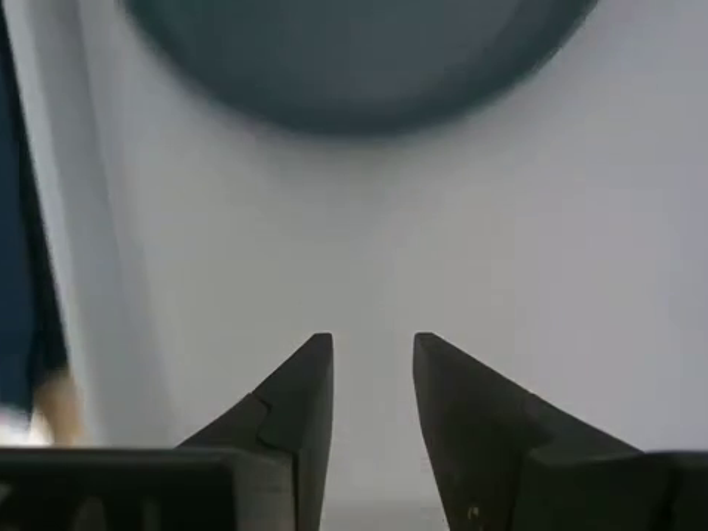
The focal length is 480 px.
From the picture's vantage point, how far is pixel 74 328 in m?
0.20

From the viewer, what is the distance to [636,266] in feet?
0.68

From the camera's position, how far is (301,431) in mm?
62

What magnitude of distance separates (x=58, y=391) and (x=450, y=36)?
9.51 inches

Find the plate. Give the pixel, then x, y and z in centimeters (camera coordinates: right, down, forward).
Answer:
(356, 43), at (0.1, -9.0, 19.5)

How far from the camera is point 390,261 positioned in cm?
21.4

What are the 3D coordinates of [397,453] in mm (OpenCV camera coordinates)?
(20, 88, 223)

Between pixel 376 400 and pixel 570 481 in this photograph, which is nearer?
pixel 570 481

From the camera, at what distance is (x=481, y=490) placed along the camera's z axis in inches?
2.80

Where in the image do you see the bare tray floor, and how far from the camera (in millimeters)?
[474,235], 211 millimeters

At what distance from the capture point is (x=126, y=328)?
212mm

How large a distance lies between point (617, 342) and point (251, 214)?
17.0cm

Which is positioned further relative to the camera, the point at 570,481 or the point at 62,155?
the point at 62,155

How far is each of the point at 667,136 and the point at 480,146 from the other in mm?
75

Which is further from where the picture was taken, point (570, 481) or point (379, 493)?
point (379, 493)

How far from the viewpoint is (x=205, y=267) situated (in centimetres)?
21.8

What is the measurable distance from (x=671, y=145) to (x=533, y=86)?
0.06 meters

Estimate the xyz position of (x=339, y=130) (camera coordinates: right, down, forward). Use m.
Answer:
(-0.005, -0.050, 0.178)

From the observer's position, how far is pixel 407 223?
21.1 centimetres
